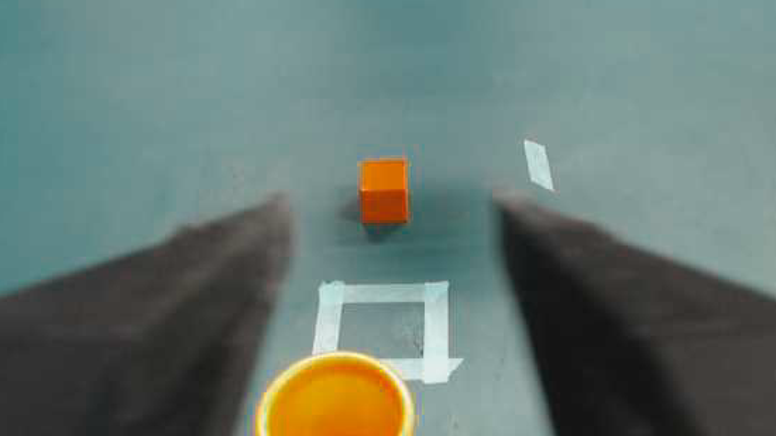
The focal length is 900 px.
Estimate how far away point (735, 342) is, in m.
0.091
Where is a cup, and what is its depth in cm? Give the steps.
Position in the image: (335, 422)
Edge pixels: (256, 419), (414, 419)
Size in the image = 414 - 256 = 158 px
Actual size ~ 5.6 cm
Distance = focal length * actual size / size in the image = 900 * 5.6 / 158 = 31.9 cm
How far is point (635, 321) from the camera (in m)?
0.097
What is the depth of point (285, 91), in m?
0.585
